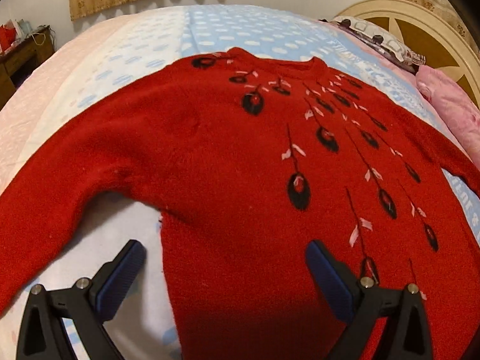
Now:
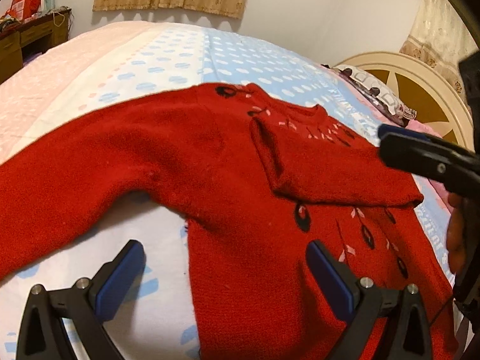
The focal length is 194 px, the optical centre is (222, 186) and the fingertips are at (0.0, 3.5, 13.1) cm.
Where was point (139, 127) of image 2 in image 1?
[112, 124]
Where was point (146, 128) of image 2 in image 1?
[118, 123]
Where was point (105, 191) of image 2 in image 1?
[80, 198]
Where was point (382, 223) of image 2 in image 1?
[405, 184]
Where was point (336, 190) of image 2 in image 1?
[342, 152]
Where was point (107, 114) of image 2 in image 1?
[83, 119]
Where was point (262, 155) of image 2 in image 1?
[246, 125]
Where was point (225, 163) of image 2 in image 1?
[201, 142]
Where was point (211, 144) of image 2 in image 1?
[185, 124]
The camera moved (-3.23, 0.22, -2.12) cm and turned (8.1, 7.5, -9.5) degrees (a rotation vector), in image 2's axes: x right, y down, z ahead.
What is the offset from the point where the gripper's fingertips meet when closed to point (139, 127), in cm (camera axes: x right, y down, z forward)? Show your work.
Match in image 1: (112, 124)
Lens distortion: too large to triangulate
Depth by eye ≈ 16.0 cm
Right of the camera ≈ -7.7 cm
Down from the camera ≈ -5.5 cm
Offset = (right, down, depth) - fingertips = (-7.7, -5.5, 16.0) - (0.0, 3.5, 13.1) = (-7.7, -9.0, 2.9) cm
Is that point where the fingertips would close? no
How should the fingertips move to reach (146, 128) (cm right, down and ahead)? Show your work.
Match in image 1: (118, 123)
Lens distortion: too large to triangulate
Depth by eye ≈ 16.1 cm
Right of the camera ≈ -6.9 cm
Down from the camera ≈ -5.3 cm
Offset = (right, down, depth) - fingertips = (-6.9, -5.3, 16.1) - (0.0, 3.5, 13.1) = (-6.9, -8.8, 3.0) cm
Is that point where the fingertips would close? no
